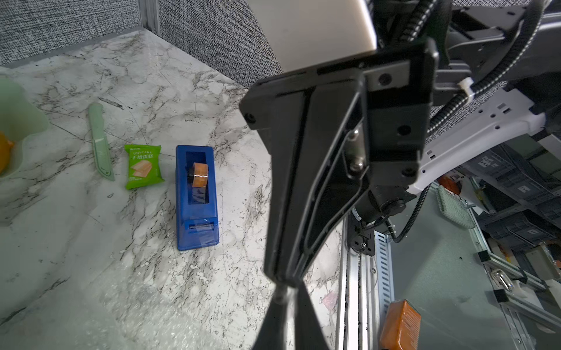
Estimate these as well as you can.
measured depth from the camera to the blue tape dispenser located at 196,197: 29.9cm
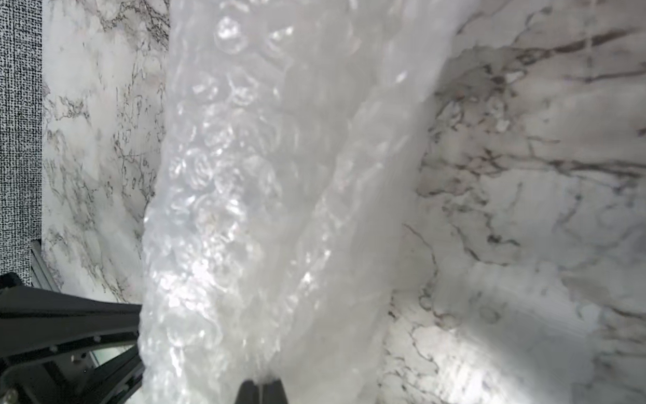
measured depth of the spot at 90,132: 31.7cm
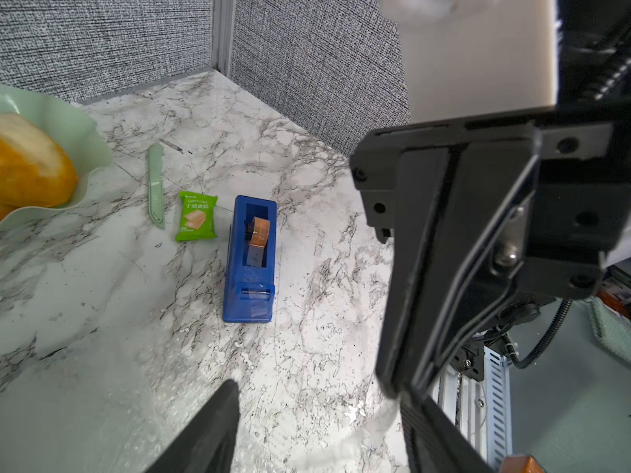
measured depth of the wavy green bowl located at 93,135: 34.4cm
